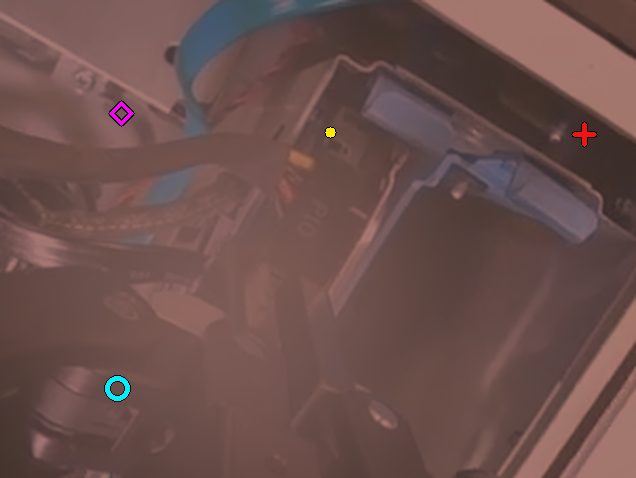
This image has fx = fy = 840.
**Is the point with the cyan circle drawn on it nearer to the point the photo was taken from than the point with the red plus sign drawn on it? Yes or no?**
Yes

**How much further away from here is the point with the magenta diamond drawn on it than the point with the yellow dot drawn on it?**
14.0 cm

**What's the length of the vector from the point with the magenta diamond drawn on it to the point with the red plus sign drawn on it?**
18.3 cm

